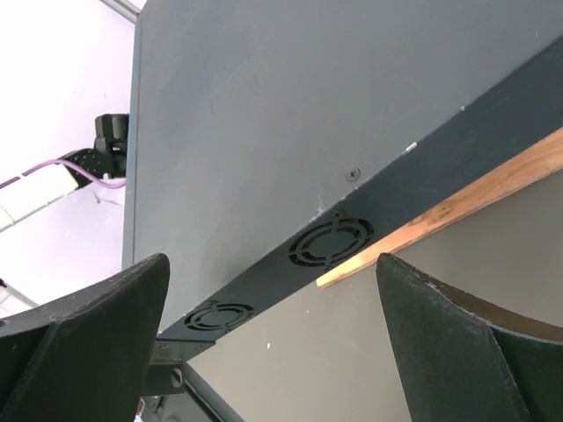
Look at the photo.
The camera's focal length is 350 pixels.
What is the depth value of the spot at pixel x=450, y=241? About 39.4 cm
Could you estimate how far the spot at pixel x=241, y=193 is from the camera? About 16.8 cm
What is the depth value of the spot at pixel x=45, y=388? About 7.0 cm
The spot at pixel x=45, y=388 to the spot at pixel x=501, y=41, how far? About 14.1 cm
